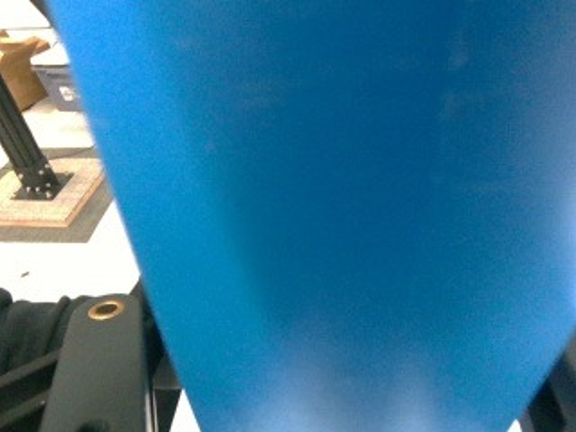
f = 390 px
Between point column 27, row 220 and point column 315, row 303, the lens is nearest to point column 315, row 303.
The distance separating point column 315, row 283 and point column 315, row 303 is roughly 0.4 cm.
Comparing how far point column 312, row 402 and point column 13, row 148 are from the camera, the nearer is point column 312, row 402.
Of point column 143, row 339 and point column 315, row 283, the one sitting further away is point column 143, row 339.
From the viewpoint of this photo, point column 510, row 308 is 5.3 cm away.
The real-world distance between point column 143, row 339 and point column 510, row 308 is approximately 6.0 cm.
